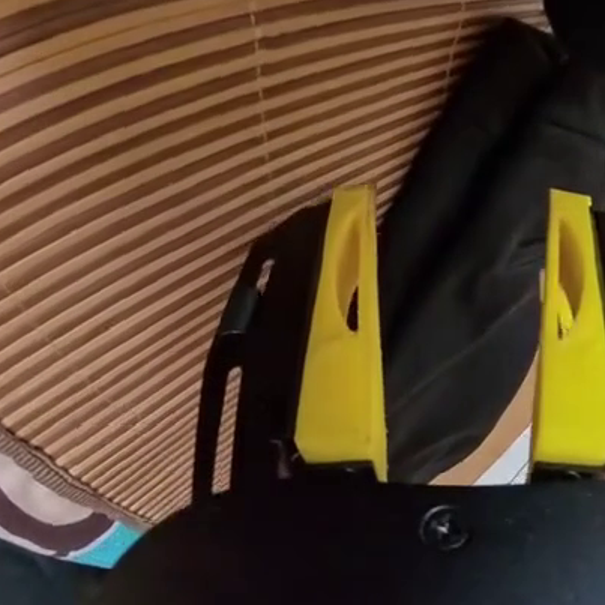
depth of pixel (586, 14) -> The camera is separated from pixel (586, 14) by 9.5cm.
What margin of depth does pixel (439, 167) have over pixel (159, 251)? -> The range offset of pixel (439, 167) beyond pixel (159, 251) is 2.7cm.
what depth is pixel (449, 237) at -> The camera sees pixel (449, 237) at a depth of 20.3cm.
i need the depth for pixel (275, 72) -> Along the camera's viewing axis, pixel (275, 72) is 13.1cm out.
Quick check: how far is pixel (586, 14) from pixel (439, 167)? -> Pixel (586, 14) and pixel (439, 167) sit about 9.8cm from each other.
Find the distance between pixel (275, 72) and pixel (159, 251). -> Straight-line distance, pixel (275, 72) to pixel (159, 251): 7.5cm.
